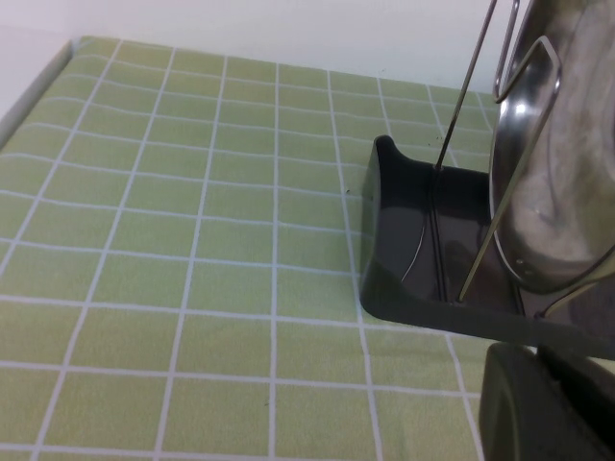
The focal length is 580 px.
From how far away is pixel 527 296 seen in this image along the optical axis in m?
0.37

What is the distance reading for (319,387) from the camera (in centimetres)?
29.0

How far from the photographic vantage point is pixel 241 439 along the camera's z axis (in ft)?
0.86

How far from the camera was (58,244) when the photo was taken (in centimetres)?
33.8

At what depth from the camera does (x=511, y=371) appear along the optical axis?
0.320 feet

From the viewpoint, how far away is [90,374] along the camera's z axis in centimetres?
27.6

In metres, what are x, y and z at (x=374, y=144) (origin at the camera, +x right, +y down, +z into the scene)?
(0.052, -0.069, 0.427)

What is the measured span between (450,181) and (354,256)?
0.12m

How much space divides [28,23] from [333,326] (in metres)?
0.44

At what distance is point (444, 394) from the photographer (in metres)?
0.30

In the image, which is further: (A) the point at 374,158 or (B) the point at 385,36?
(B) the point at 385,36

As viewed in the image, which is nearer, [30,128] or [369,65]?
[30,128]

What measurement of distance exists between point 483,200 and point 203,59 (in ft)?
0.98

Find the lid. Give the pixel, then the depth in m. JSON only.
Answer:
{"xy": [556, 192], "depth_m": 0.359}

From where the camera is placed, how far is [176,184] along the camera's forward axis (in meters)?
0.40

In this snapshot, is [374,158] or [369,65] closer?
[374,158]

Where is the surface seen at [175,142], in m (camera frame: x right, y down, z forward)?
(-0.097, -0.073, 0.441)

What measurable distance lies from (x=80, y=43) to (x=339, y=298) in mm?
379
